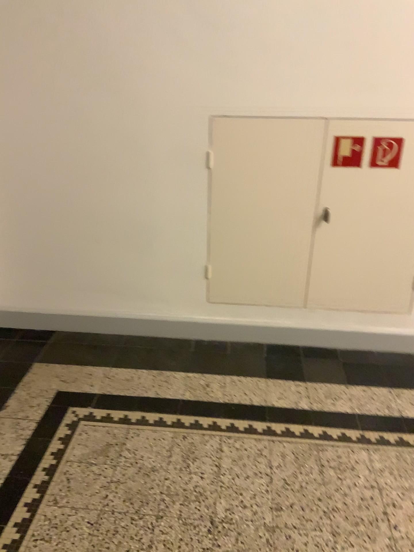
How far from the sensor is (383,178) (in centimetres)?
217

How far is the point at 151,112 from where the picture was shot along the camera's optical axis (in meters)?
2.20

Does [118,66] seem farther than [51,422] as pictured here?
Yes

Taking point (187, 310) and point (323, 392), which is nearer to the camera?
point (323, 392)

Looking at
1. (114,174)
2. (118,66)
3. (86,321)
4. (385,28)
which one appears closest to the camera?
(385,28)

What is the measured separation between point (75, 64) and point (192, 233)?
3.20 feet

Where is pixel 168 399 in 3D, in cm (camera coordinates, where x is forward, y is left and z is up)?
(218, 18, -61)

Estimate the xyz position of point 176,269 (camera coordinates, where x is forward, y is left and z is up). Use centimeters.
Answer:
(252, 16, 0)

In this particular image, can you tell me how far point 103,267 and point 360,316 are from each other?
1429 millimetres

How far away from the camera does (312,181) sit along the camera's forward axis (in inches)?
87.8

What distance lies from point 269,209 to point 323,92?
59 centimetres

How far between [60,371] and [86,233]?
2.43 ft

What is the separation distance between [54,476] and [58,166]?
1.47 meters

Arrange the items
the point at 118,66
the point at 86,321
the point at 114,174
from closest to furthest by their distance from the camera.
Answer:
the point at 118,66
the point at 114,174
the point at 86,321

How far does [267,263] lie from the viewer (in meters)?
2.43

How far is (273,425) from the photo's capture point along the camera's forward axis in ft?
6.70

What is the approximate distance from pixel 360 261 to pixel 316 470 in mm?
1054

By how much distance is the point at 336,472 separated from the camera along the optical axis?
1803 millimetres

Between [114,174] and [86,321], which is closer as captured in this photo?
[114,174]

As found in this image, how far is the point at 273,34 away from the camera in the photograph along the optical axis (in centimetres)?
201

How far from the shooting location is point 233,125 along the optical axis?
2.18 meters

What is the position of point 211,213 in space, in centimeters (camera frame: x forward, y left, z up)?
(237, -3, 29)

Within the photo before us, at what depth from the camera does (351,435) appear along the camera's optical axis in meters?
1.99
